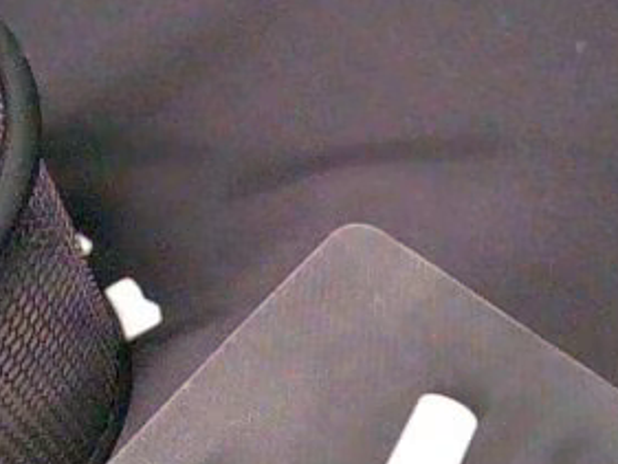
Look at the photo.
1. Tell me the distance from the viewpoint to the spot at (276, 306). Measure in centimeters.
22.2 cm
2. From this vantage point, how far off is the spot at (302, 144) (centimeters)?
25.1 cm
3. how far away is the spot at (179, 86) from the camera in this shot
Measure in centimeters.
26.1 cm
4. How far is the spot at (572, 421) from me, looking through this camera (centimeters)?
20.6 cm
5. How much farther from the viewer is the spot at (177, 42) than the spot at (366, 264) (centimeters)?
4.3 cm
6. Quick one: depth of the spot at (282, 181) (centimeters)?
24.3 cm
